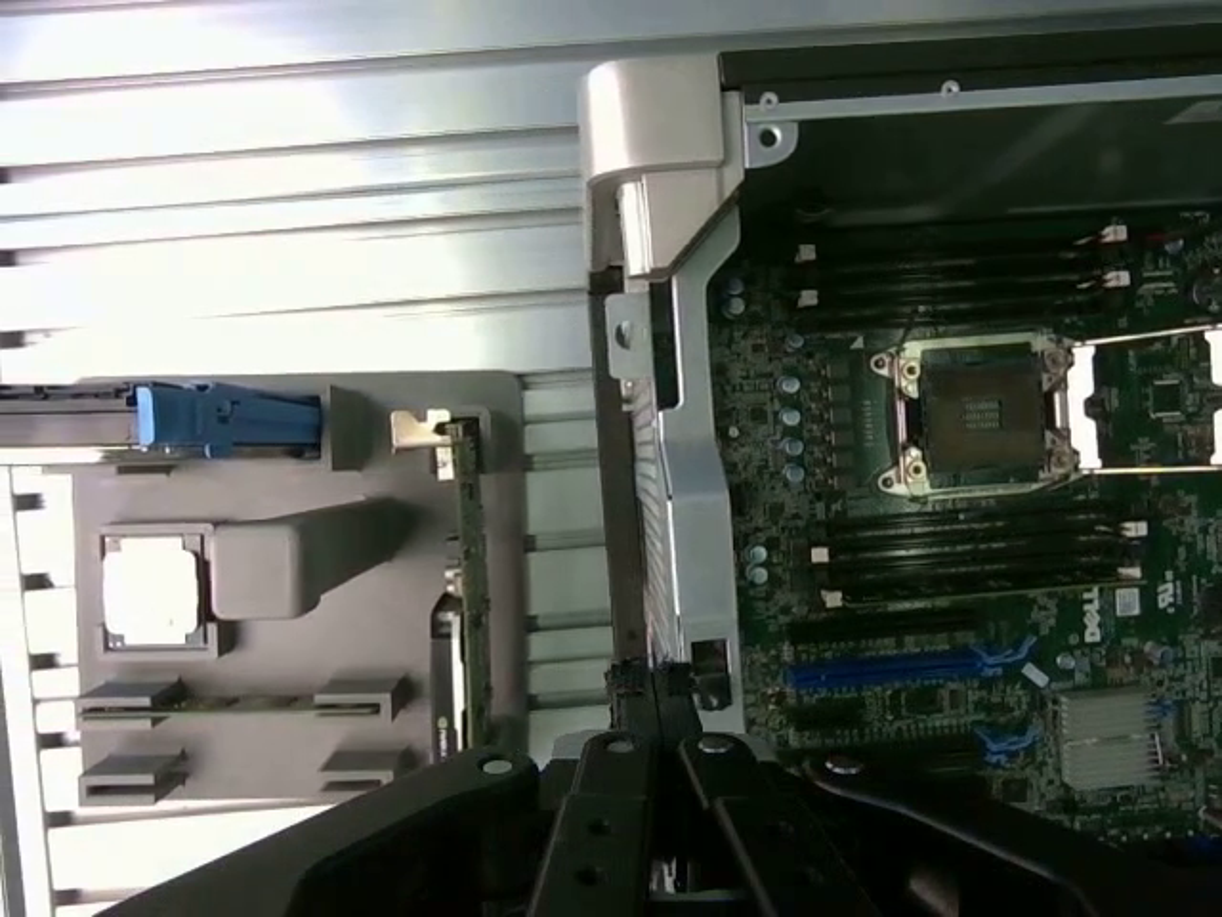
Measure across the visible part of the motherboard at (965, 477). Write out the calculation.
True span ≈ 26.3 cm
Edge pixels: (965, 224), (965, 778)
Apparent span = 778 − 224 = 554 px
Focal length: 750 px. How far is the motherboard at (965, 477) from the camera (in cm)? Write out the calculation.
Depth = focal length × true span ÷ apparent span = 750 × 26.3 ÷ 554 = 35.6 cm
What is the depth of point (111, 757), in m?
0.361
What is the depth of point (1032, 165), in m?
0.287
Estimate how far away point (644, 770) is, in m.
0.100
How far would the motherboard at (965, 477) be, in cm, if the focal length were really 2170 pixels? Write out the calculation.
Depth = focal length × true span ÷ apparent span = 2170 × 26.3 ÷ 554 = 103.0 cm
